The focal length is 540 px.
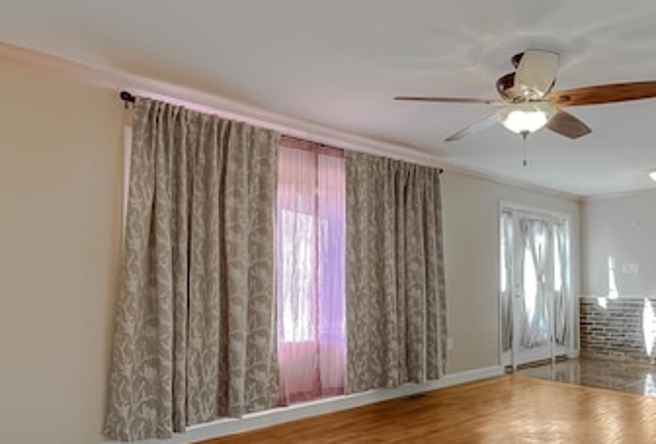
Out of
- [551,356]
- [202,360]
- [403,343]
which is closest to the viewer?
[202,360]

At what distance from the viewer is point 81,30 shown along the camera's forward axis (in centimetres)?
318

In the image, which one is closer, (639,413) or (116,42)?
(116,42)

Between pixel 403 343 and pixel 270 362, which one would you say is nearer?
pixel 270 362

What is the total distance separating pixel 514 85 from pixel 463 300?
10.9ft

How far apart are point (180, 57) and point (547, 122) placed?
2.28 meters

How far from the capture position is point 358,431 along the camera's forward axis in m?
4.06

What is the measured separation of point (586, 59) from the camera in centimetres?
311

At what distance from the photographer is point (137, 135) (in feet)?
12.6

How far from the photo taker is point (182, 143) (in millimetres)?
3960

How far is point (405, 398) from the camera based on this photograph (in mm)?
5128

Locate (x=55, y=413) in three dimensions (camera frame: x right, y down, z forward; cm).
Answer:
(-165, 119, 341)

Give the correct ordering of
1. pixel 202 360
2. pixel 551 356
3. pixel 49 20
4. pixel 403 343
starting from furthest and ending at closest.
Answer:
pixel 551 356
pixel 403 343
pixel 202 360
pixel 49 20

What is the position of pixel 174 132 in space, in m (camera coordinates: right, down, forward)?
(-1.04, -0.60, 3.99)

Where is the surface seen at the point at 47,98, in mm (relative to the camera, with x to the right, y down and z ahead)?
(-1679, -722, 3616)

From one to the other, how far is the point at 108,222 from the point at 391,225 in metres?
2.49

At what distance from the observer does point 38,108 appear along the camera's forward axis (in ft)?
11.7

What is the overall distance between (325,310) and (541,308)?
3833mm

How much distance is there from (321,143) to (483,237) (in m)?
2.51

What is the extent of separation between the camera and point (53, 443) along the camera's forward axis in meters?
3.38

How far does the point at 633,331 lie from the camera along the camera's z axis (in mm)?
7144

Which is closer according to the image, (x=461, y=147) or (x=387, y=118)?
(x=387, y=118)

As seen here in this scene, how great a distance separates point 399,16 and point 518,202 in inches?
183
